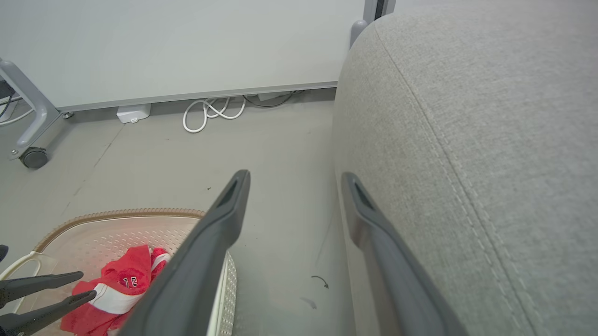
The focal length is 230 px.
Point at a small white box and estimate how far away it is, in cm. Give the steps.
Pixel: (133, 112)
Edge pixels: (117, 115), (150, 112)
Apparent size = √((150 - 117)² + (115 - 112)²) = 33 px
True size ≈ 10.0 cm
Distance = focal length · true size / apparent size = 230 · 10.0 / 33 = 69.7 cm
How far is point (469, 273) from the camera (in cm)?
11.1
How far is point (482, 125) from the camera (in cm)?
14.2
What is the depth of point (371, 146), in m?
0.22
